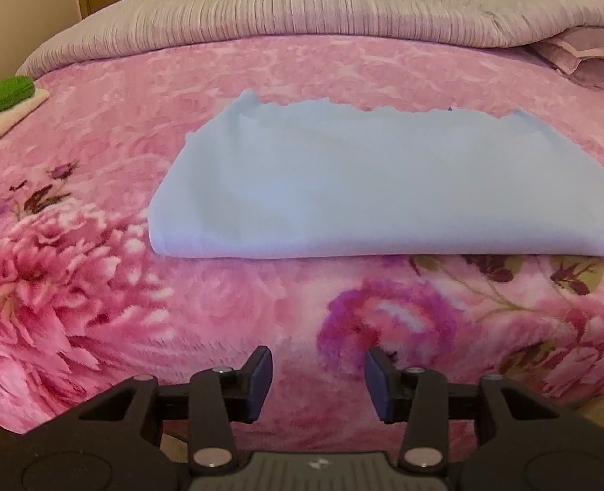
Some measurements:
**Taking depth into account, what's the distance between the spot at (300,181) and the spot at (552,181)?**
roughly 24.1 cm

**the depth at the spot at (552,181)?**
roughly 28.6 cm

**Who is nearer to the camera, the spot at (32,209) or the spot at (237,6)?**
the spot at (32,209)

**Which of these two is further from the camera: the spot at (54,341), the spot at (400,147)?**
the spot at (400,147)

